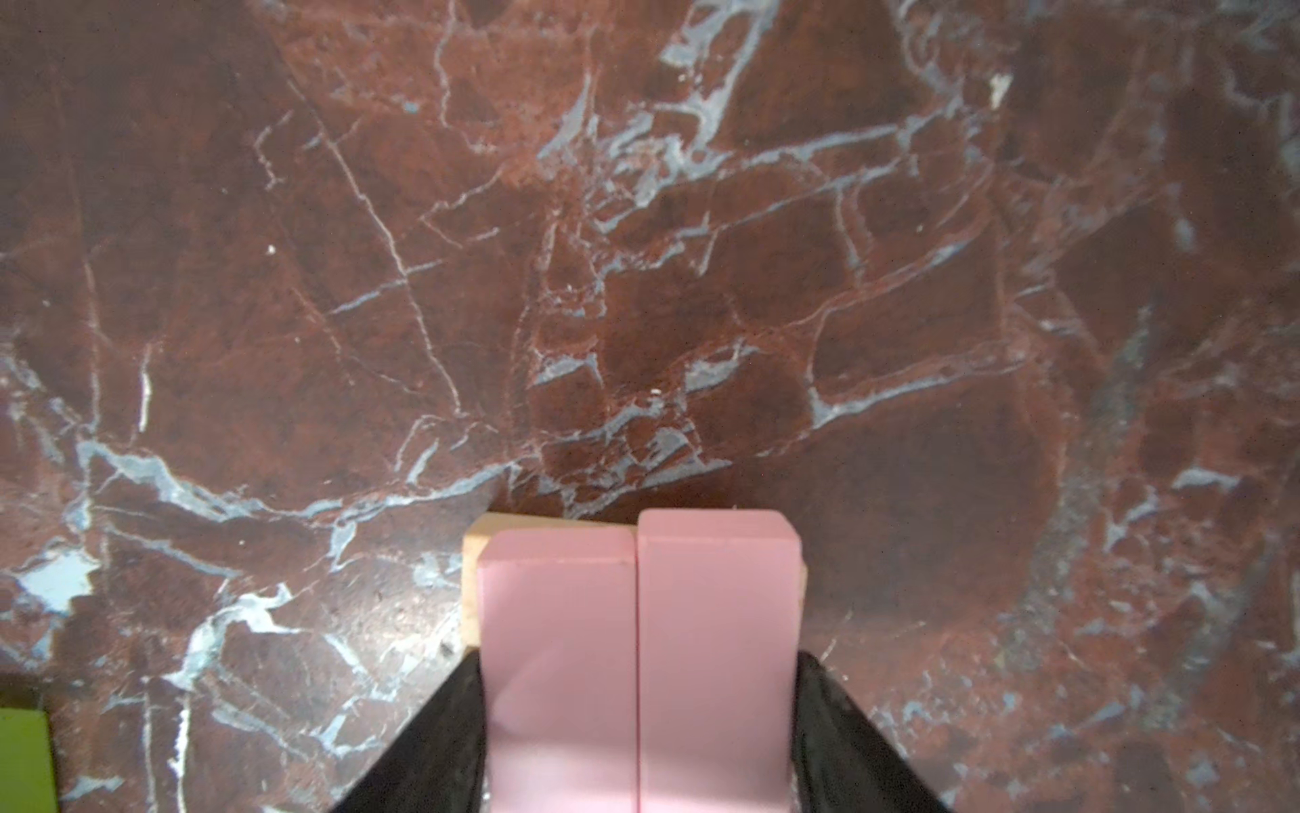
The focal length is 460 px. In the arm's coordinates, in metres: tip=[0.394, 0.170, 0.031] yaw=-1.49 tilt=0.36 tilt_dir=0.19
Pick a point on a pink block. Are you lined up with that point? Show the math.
Pink block: at (557, 580)
Where the gripper would land: (628, 672)
Offset right in the image: about -0.013 m
Offset up in the image: about 0.023 m
Image right, in the arm's axes = (cos(yaw), sin(yaw)) = (cos(-1.49), sin(-1.49)) = (0.081, -0.997)
Image up, in the arm's axes = (-sin(yaw), cos(yaw)) = (0.997, 0.081)
Move = offset right * image right + offset up * image up = -0.013 * (0.081, -0.997) + 0.023 * (0.997, 0.081) = (0.022, 0.015) m
Target = tip + move = (0.394, 0.170) + (0.022, 0.015) = (0.416, 0.185) m
Length of the move = sqrt(0.022^2 + 0.015^2) = 0.027 m
Lined up (within 0.02 m)? 0.027 >= 0.02, so no
